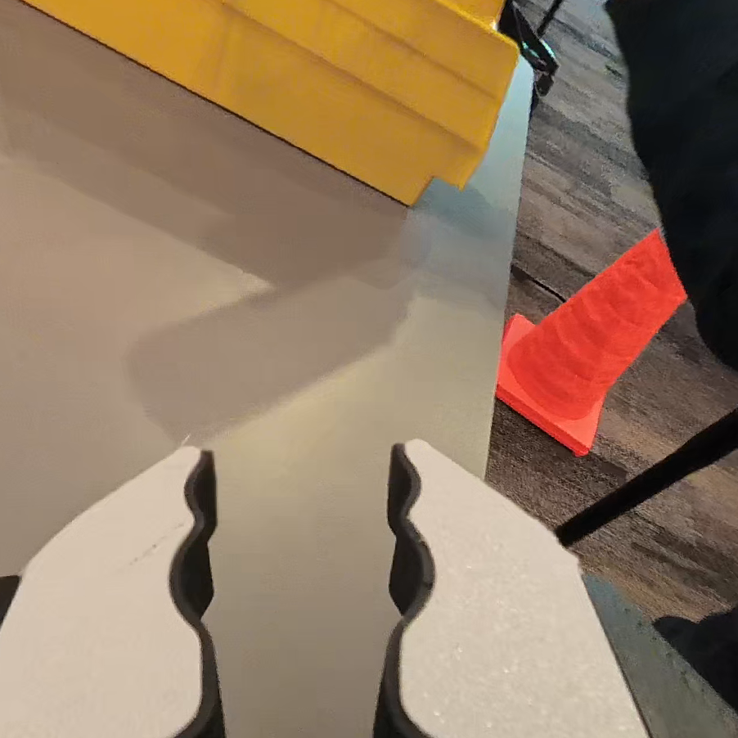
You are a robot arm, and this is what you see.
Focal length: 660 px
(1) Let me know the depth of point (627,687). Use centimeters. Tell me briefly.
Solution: The camera is separated from point (627,687) by 7.2 cm.
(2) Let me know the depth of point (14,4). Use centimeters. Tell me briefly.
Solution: The camera is separated from point (14,4) by 38.2 cm.
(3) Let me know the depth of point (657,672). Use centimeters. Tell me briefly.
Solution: The camera is separated from point (657,672) by 7.5 cm.
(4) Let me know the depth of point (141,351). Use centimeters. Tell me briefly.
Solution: The camera is separated from point (141,351) by 27.0 cm.
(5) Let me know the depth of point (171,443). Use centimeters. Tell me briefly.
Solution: The camera is separated from point (171,443) by 24.8 cm.
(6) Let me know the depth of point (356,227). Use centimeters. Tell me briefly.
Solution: The camera is separated from point (356,227) by 39.5 cm.
